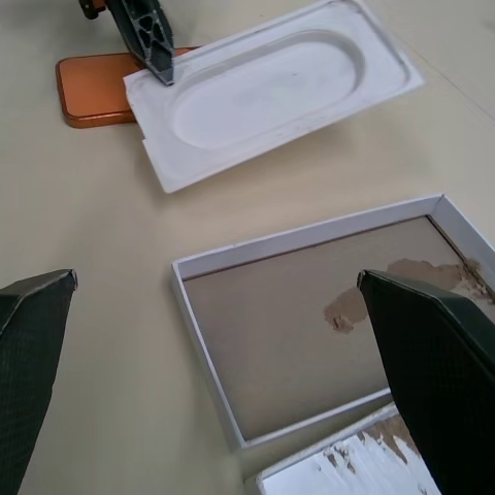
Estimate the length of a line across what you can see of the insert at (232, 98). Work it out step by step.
Real span ~ 16.7 cm
Endpoints: (144, 137), (384, 33)
Apparent span = sqrt((384 - 144)**2 + (137 - 33)**2) = 262 px
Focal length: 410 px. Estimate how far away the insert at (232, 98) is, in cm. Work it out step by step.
Depth = focal length * real span / apparent span = 410 * 16.7 / 262 = 26.1 cm
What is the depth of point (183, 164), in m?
0.25
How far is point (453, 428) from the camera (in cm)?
6.7
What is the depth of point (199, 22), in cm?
37.4
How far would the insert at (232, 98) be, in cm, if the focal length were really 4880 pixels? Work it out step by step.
Depth = focal length * real span / apparent span = 4880 * 16.7 / 262 = 311.1 cm
